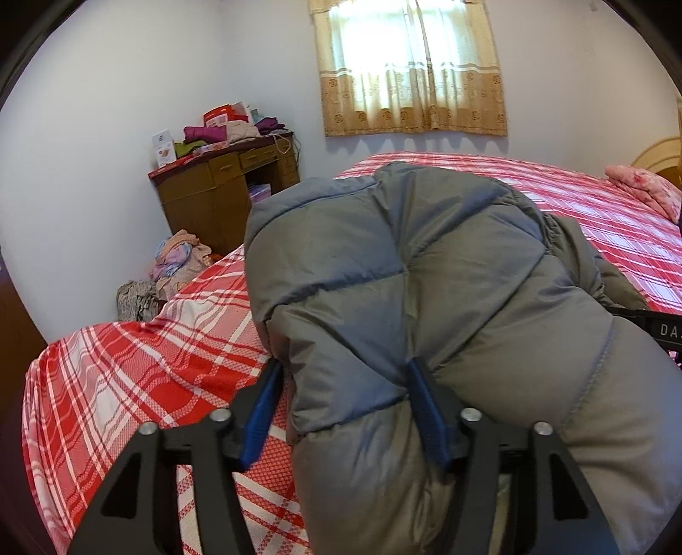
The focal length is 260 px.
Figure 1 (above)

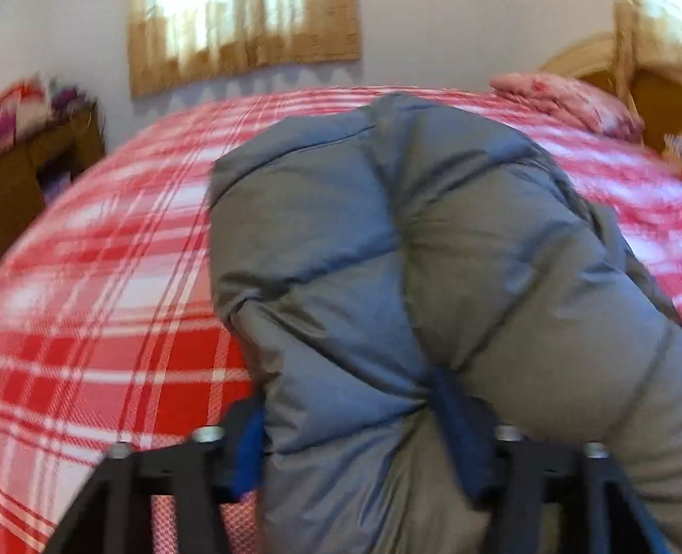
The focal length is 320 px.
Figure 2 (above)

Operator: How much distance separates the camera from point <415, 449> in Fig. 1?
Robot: About 9.2 centimetres.
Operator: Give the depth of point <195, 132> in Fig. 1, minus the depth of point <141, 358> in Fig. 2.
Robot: 109.4 centimetres.
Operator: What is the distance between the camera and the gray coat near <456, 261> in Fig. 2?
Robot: About 10.7 centimetres.
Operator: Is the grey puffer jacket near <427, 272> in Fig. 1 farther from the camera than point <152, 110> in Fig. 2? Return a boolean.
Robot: False
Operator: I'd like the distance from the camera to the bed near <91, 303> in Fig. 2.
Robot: About 20.5 centimetres.
